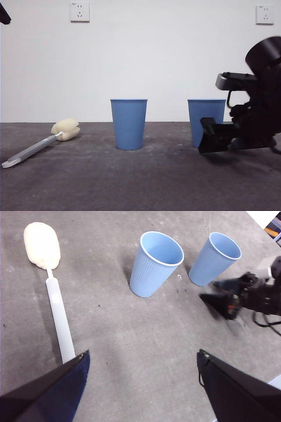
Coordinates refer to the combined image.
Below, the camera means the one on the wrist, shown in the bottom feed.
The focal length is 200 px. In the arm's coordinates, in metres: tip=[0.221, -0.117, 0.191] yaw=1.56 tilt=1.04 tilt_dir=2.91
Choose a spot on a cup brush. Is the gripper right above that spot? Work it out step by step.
Cup brush: pixel (55, 299)
Going straight down, the gripper lands at: (99, 412)
Error right in the picture ≈ -0.093 m
Error up in the picture ≈ 0.151 m
Picture right, in the arm's axes = (cos(yaw), sin(yaw)) = (cos(1.56), sin(1.56)) = (0.011, 1.000)
Picture up, in the arm's axes = (-sin(yaw), cos(yaw)) = (-1.000, 0.011)
Move = error right · picture right + error up · picture up = -0.093 · (0.011, 1.000) + 0.151 · (-1.000, 0.011) = (-0.152, -0.091) m
Goal = tip + move = (0.221, -0.117) + (-0.152, -0.091) = (0.069, -0.208) m
Distance to move = √((-0.152)² + (-0.091)²) = 0.177 m
Lined up (within 0.02 m)? 0.177 ≥ 0.02, so no
